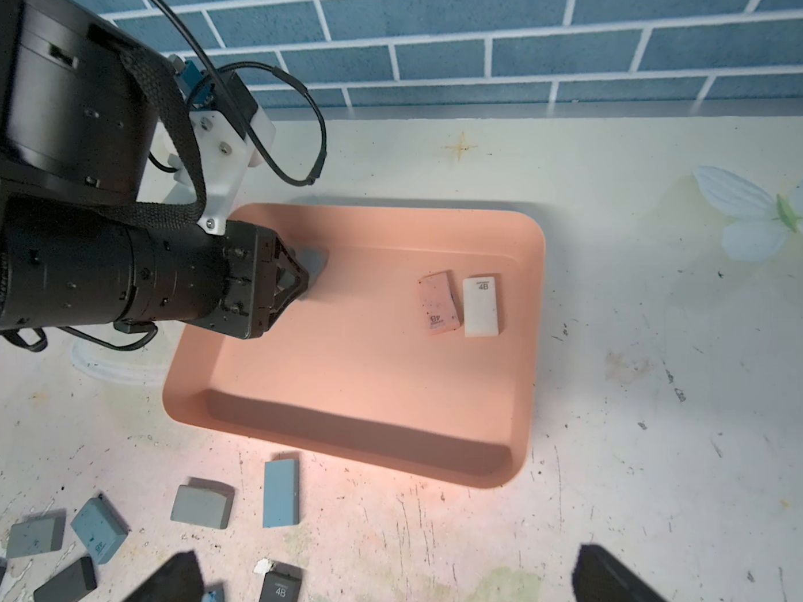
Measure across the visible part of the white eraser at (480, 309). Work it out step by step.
Physical span: about 4.7 cm
Edge pixels: (478, 276), (482, 336)
Span in the image = sqrt((482 - 478)^2 + (336 - 276)^2) = 60 px
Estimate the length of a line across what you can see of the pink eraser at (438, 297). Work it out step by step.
Physical span: about 5.0 cm
Edge pixels: (433, 272), (445, 332)
Span in the image = sqrt((445 - 433)^2 + (332 - 272)^2) = 61 px
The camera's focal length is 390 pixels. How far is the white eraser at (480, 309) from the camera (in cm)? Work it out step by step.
Distance = focal length * physical span / span in the image = 390 * 4.7 / 60 = 30.6 cm
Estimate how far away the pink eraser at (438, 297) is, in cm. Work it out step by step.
Distance = focal length * physical span / span in the image = 390 * 5.0 / 61 = 32.0 cm
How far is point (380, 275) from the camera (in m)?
0.347
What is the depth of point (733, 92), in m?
0.336
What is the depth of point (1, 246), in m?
0.137
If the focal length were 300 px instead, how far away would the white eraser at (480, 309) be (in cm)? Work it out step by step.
Distance = focal length * physical span / span in the image = 300 * 4.7 / 60 = 23.5 cm
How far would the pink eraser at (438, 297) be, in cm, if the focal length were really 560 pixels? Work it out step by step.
Distance = focal length * physical span / span in the image = 560 * 5.0 / 61 = 45.9 cm
